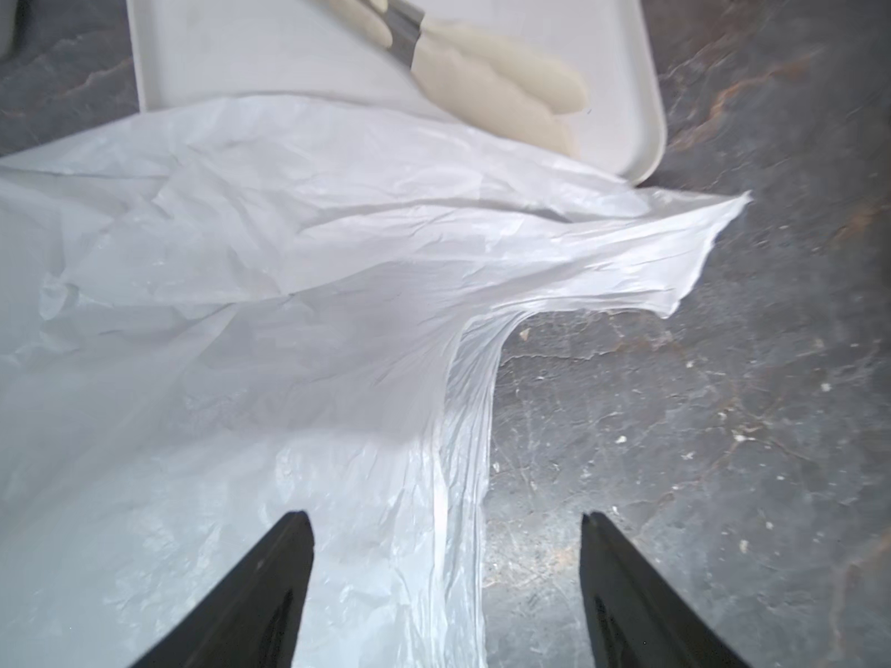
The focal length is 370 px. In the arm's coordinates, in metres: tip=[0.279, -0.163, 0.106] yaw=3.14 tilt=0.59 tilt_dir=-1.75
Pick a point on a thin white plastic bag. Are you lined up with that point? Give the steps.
Thin white plastic bag: at (215, 300)
Where the gripper would land: (417, 452)
Error right in the picture ≈ -0.091 m
Error up in the picture ≈ 0.068 m
Picture right, in the arm's axes = (cos(yaw), sin(yaw)) = (cos(3.14), sin(3.14)) = (-1.000, 0.002)
Picture up, in the arm's axes = (-sin(yaw), cos(yaw)) = (-0.002, -1.000)
Move = error right * picture right + error up * picture up = -0.091 * (-1.000, 0.002) + 0.068 * (-0.002, -1.000) = (0.091, -0.068) m
Target = tip + move = (0.279, -0.163) + (0.091, -0.068) = (0.370, -0.231) m
Distance to move = sqrt(0.091^2 + (-0.068)^2) = 0.114 m
Lined up (within 0.02 m)? 0.114 >= 0.02, so no
